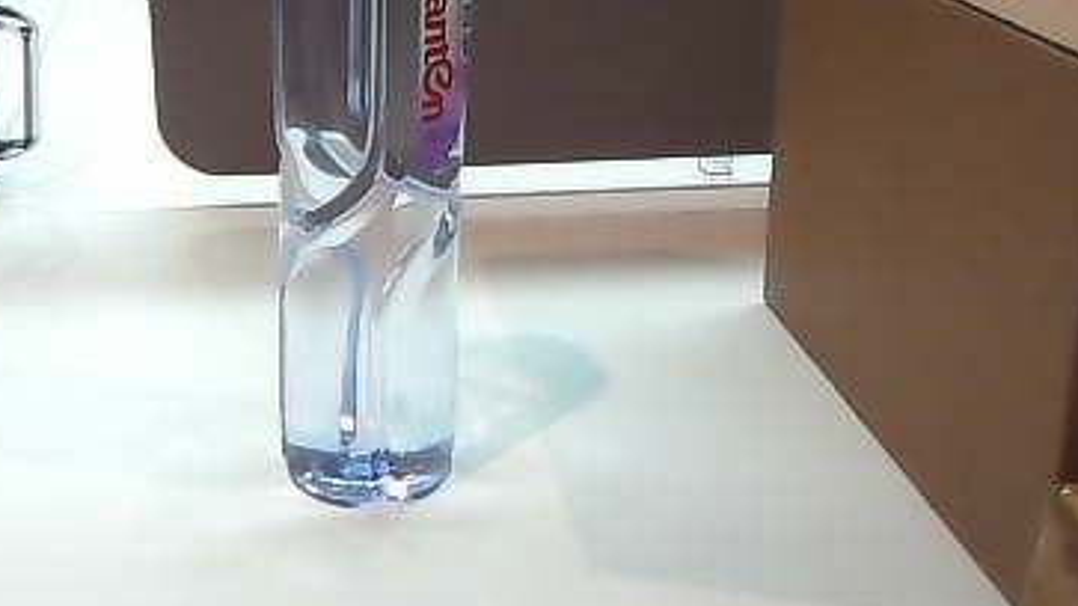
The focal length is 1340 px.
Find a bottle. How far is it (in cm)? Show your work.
Position in the image: (372, 155)
Opposite edges: (280, 152), (461, 152)
Apparent size = 461 - 280 = 181 px
Actual size ≈ 5.9 cm
Depth = focal length · actual size / apparent size = 1340 · 5.9 / 181 = 43.7 cm
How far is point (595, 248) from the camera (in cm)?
68.3
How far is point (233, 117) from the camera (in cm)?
71.4
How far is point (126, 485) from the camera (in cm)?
47.9
